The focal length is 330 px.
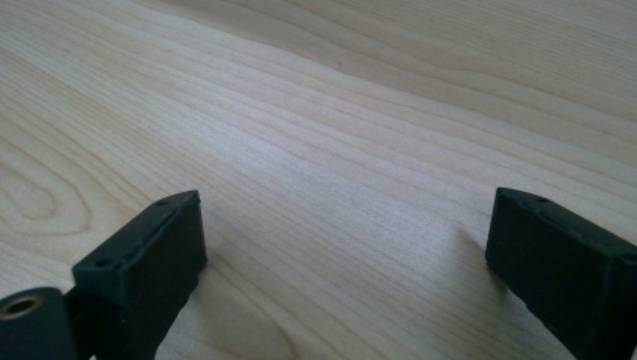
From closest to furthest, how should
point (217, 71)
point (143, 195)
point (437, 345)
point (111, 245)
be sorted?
point (111, 245) < point (437, 345) < point (143, 195) < point (217, 71)

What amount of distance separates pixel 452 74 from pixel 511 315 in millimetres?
94

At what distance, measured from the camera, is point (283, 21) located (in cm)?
15.2

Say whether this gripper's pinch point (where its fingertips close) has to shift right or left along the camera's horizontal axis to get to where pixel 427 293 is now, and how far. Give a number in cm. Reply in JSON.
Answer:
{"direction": "right", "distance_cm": 2.3}

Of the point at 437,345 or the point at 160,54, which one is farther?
the point at 160,54

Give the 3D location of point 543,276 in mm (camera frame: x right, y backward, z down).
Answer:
(48, -69, 21)

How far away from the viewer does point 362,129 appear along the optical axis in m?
0.123

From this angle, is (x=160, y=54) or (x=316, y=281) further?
(x=160, y=54)

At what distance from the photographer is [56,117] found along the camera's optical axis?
0.125 m

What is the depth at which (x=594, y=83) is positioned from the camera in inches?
5.31

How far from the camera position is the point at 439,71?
0.452ft

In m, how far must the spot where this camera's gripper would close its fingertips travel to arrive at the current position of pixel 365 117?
0.035

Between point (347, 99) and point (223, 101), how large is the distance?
0.049 meters

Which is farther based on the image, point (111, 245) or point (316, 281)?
point (316, 281)

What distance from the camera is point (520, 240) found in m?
0.075

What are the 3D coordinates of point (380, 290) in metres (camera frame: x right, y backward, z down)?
(0.019, -0.096, 0.033)

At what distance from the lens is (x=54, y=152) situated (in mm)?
118

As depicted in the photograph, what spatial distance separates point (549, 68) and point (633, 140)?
4.2cm

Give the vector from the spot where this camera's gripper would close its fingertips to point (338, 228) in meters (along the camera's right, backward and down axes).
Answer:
(-0.002, 0.007, 0.009)

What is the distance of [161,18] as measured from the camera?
0.502 feet

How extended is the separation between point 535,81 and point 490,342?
106 mm

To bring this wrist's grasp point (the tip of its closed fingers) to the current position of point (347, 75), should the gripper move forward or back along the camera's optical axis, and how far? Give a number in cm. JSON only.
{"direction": "forward", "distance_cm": 2.4}

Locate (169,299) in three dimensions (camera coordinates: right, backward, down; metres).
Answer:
(-0.031, -0.068, 0.025)

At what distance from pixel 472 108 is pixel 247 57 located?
0.096m

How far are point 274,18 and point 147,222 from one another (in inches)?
4.78

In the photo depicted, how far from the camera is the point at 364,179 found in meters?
0.114

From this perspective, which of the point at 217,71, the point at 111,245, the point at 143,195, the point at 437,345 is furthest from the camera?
the point at 217,71
